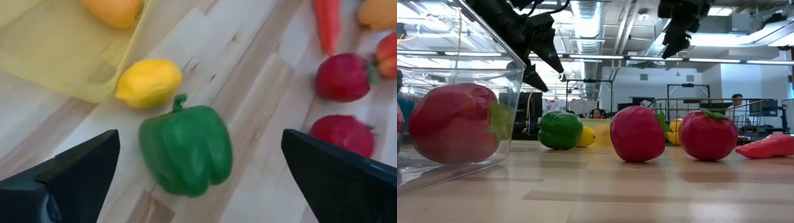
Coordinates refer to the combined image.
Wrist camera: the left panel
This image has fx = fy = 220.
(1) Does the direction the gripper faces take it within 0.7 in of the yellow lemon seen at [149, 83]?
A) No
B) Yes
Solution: A
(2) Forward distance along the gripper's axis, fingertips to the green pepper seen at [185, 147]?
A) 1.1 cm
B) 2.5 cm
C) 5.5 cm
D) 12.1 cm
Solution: C
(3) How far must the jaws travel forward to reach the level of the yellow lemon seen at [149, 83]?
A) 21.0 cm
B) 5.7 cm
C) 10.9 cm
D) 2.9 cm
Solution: C
